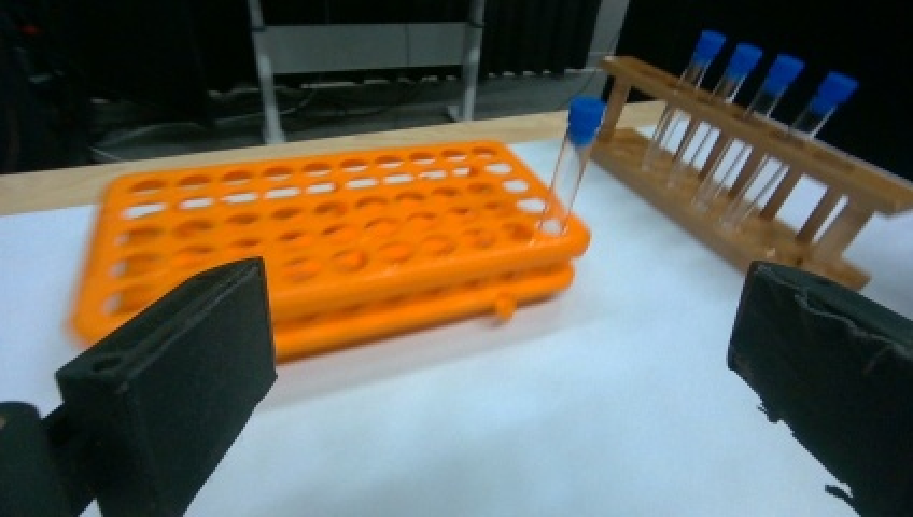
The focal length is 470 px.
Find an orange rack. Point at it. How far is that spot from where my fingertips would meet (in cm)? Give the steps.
Where the fingertips would meet: at (496, 290), depth ≈ 11.4 cm
Orange rack: at (324, 227), depth ≈ 23.9 cm
Forward = object depth − fingertip depth = 23.9 − 11.4 = 12.5 cm
Right of the fingertips ≈ -7.7 cm
Down from the fingertips ≈ -2.4 cm
Distance = √(forward² + right² + down²) = √(12.5² + (-7.7)² + (-2.4)²) = 14.9 cm
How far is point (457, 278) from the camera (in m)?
0.235
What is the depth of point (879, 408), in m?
0.061
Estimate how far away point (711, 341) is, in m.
0.271
